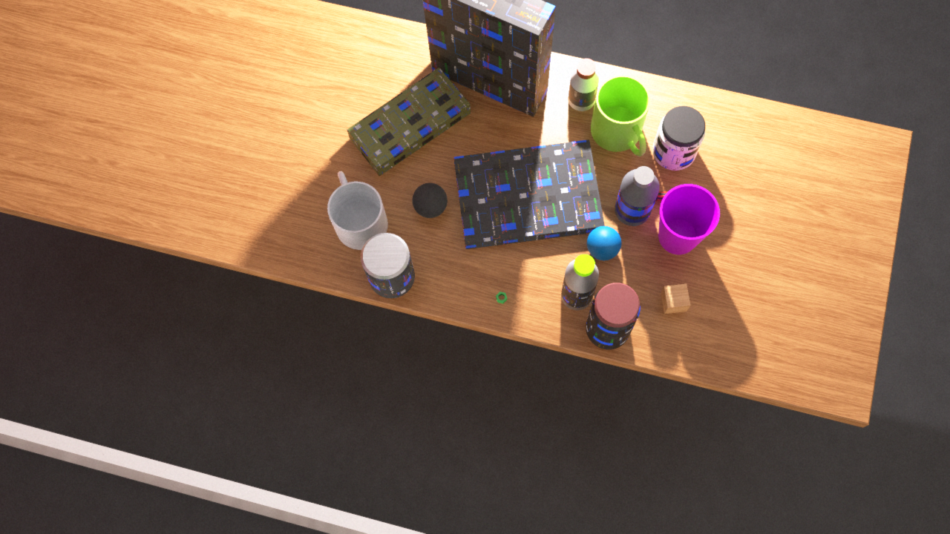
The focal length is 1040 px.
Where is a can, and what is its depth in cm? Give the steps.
Location: (387, 265)
Endpoints: (365, 272), (410, 259)
Apparent span = √((410 − 365)² + (272 − 259)²) = 47 px
Actual span ≈ 7.0 cm
Distance = focal length × actual span / apparent span = 1040 × 7.0 / 47 = 154.9 cm
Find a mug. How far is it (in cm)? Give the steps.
Location: (620, 107)
Endpoints: (615, 151), (629, 76)
Apparent span = √((629 − 615)² + (151 − 76)²) = 76 px
Actual span ≈ 12.4 cm
Distance = focal length × actual span / apparent span = 1040 × 12.4 / 76 = 169.7 cm
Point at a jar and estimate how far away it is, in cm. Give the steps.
Location: (679, 138)
Endpoints: (669, 169), (689, 106)
Apparent span = √((689 − 669)² + (169 − 106)²) = 66 px
Actual span ≈ 11.0 cm
Distance = focal length × actual span / apparent span = 1040 × 11.0 / 66 = 173.3 cm
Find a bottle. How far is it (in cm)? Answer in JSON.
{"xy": [583, 85], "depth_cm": 166.7}
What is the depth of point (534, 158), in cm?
169.6
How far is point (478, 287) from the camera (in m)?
1.655
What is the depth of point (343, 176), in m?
1.641
